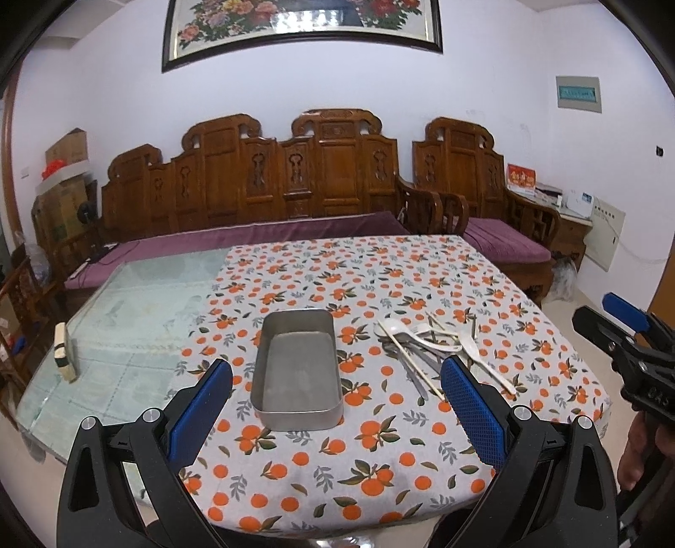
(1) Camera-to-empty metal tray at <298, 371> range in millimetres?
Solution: 406 mm
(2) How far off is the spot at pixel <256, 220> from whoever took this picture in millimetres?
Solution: 1431 mm
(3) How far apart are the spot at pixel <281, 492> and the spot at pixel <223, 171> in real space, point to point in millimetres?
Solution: 1558 mm
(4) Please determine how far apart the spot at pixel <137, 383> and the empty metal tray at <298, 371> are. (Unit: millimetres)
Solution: 325 mm
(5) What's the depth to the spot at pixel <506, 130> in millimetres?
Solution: 1294 mm
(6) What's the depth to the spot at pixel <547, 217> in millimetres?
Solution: 1076 mm
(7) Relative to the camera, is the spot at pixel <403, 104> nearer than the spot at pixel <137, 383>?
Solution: No
